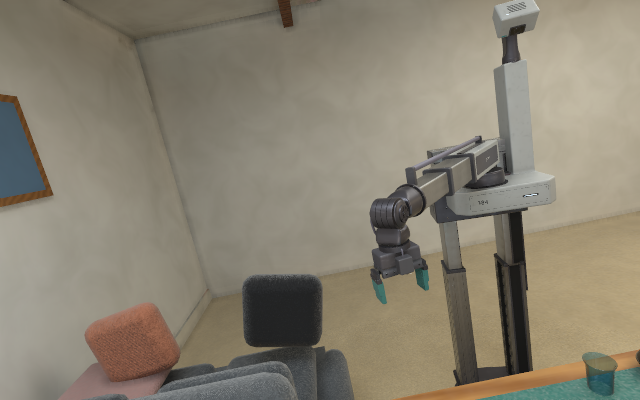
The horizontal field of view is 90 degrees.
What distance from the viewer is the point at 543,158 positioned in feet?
11.786

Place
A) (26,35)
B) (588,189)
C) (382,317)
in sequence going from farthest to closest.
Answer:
(588,189) > (382,317) > (26,35)

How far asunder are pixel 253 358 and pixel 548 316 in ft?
6.924

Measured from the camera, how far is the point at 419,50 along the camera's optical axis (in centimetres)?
333.5

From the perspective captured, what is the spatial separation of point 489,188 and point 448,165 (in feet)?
1.111

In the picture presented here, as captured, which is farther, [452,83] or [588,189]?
[588,189]

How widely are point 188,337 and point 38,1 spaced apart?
111.35 inches

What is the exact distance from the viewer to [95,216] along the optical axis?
2184 millimetres

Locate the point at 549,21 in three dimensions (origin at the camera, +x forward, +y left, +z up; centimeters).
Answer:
(332.1, -238.2, 185.3)

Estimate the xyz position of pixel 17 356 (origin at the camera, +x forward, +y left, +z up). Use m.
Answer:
(1.491, 1.410, -0.729)

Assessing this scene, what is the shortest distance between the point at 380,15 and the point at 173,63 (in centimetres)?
217.3

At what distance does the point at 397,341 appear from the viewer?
7.842 ft

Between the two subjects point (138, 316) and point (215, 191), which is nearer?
point (138, 316)

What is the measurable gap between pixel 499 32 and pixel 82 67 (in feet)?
8.923

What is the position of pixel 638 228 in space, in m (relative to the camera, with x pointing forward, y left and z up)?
(3.335, -3.320, -0.297)

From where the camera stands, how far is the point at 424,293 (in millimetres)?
2956

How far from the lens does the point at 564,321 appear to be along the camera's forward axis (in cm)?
224.0

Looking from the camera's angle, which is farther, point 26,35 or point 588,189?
point 588,189

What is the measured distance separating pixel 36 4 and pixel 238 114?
1.686 m

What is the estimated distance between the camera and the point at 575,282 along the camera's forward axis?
2652mm

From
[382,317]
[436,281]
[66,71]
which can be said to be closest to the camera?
[66,71]

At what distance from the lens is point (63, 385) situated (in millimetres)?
1692

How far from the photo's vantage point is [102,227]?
7.314ft
